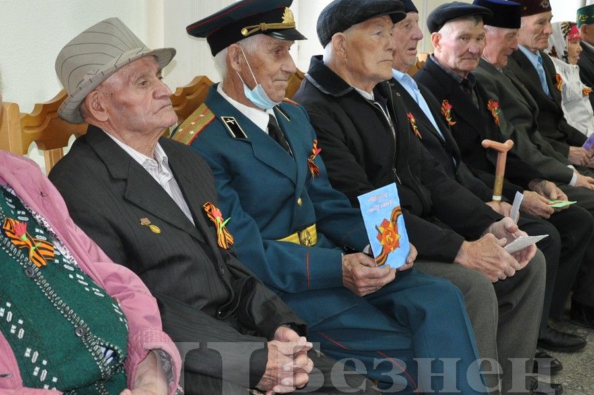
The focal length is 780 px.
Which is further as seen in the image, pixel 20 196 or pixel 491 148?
pixel 491 148

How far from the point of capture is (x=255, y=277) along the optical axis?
1.98 metres

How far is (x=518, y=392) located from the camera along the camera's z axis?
274 centimetres

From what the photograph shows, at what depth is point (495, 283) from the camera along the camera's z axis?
2.69m

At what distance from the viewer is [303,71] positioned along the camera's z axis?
13.4 feet

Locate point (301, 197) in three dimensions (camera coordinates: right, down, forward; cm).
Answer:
(1, 0, 232)

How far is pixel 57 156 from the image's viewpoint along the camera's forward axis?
212cm

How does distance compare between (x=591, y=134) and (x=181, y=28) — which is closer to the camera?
(x=181, y=28)

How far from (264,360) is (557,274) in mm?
2063

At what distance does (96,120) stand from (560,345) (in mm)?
2242

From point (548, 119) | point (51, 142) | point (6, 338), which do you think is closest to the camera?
point (6, 338)

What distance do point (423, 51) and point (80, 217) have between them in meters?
3.69

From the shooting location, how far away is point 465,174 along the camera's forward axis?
327 cm

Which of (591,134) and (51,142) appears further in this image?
(591,134)

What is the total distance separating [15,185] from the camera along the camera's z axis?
1.54m

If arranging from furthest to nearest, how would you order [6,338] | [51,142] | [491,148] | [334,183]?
[491,148], [334,183], [51,142], [6,338]

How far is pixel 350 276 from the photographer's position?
218cm

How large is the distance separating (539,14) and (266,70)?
255 centimetres

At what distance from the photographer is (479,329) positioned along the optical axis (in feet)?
7.77

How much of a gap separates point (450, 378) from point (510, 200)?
1549 millimetres

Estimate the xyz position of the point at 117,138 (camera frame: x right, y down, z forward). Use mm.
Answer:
(-441, -145, 1911)

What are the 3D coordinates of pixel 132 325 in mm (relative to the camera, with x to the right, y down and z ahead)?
(-340, 263, 1588)

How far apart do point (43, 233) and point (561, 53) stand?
421cm
